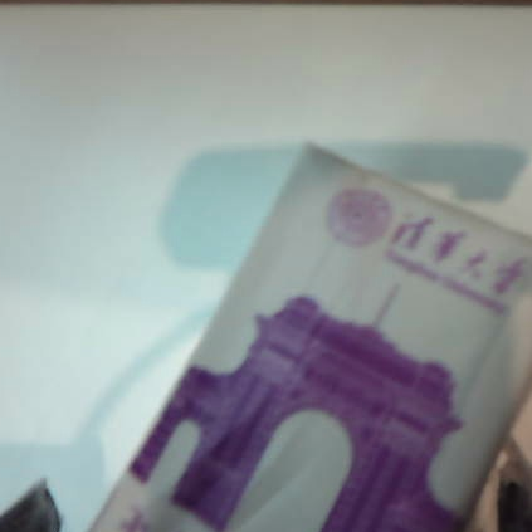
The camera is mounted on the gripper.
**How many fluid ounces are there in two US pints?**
Two US pints make 32 US fluid ounces.

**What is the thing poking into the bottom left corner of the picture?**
It's a dark, pointed tip that looks like one of the gripper's fingers.

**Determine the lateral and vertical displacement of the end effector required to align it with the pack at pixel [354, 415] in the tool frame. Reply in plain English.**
Roughly 12 millimeters right and 20 millimeters up.

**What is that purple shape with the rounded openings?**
It's a picture of an arched gateway printed on a pale pack.

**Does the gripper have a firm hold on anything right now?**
There's no clear sign of a firm hold: a white and purple pack lies between the fingertips, but there is a visible gap beside the left one.

